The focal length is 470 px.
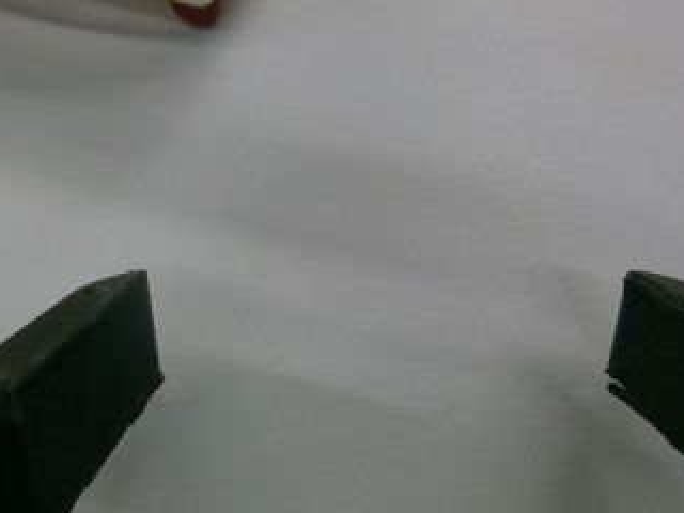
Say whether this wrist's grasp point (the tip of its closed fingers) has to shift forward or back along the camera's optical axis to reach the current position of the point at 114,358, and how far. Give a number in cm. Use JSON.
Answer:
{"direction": "back", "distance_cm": 4.0}

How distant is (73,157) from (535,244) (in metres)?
0.132

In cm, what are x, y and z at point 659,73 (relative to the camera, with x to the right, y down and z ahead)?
(10.8, -6.2, 15.6)

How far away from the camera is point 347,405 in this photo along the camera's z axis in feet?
0.340

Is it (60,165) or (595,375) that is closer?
(595,375)

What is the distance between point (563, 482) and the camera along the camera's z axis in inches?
3.81

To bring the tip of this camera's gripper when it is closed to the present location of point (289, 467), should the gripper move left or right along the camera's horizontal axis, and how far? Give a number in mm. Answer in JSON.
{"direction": "left", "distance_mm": 20}

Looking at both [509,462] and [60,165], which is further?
[60,165]

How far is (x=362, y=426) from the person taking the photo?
0.101m

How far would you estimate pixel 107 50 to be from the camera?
0.509 ft

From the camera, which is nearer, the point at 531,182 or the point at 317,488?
the point at 317,488

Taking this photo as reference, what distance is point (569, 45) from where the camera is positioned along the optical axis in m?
0.162

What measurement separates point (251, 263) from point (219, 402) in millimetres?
35

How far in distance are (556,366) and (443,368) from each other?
1.05 inches

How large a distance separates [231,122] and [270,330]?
6.8 centimetres

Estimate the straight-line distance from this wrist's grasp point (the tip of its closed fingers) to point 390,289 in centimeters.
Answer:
0.6

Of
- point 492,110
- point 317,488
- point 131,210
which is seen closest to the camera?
point 317,488

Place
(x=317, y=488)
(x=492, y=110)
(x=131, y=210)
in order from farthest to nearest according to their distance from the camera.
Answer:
(x=492, y=110), (x=131, y=210), (x=317, y=488)

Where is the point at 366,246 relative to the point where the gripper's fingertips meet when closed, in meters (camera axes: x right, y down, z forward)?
(-0.003, -0.009, 0.010)

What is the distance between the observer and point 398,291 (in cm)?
11.7

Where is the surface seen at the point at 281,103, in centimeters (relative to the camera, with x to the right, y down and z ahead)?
(-1.9, -4.8, 14.6)

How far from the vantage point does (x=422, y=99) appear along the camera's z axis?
0.148 metres

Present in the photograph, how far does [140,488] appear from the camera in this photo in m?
0.095

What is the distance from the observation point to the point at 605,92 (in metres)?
0.151

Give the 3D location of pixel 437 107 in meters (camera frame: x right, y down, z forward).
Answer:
(0.030, -0.047, 0.146)

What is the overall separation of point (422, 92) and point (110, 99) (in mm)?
98

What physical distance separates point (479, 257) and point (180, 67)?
113mm
